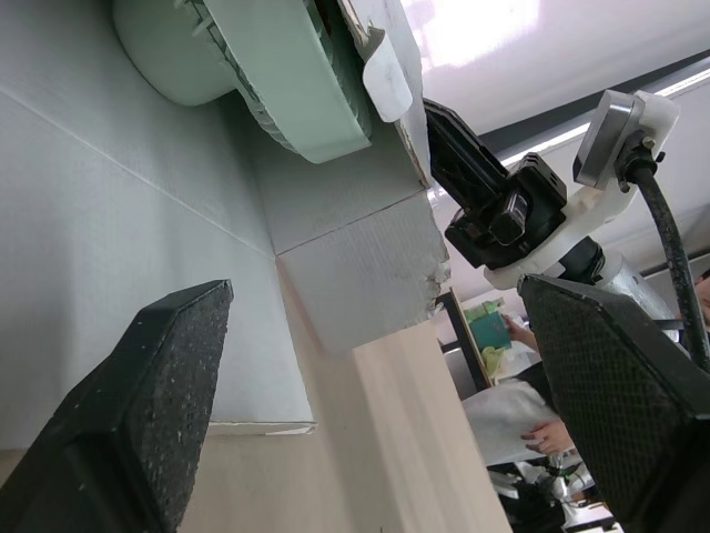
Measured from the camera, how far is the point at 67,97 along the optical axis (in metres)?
0.12

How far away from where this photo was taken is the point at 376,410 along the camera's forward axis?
0.28m

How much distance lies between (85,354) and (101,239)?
0.03 metres

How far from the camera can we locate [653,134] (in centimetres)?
19.2

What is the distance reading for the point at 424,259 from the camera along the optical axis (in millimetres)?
214

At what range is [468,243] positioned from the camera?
9.18 inches

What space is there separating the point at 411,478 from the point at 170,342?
26.9 cm

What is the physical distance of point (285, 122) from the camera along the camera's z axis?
0.15m

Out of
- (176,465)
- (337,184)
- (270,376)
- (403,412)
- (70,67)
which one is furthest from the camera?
(403,412)

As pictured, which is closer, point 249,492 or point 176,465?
point 176,465

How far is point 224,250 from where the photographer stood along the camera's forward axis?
0.17 metres

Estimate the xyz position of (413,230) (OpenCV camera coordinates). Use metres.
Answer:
(0.027, -0.016, 0.210)

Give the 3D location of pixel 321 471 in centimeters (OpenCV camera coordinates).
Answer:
(-1.5, 8.7, 18.3)

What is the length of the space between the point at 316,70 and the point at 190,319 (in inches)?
3.45

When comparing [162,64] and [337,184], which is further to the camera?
[337,184]

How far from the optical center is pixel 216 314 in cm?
9.5

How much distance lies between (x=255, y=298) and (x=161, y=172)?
0.06 metres

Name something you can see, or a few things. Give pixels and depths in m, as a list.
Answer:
- pale green fan [279,78]: 0.133 m
